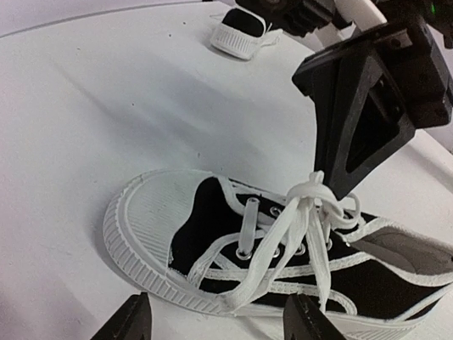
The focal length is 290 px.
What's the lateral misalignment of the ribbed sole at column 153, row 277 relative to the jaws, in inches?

Left by 1.4 inches

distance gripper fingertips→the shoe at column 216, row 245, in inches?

2.2 inches

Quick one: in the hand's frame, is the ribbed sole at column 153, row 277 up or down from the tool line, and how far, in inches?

Down by 1.0 inches

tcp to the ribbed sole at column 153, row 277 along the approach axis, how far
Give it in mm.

36 millimeters

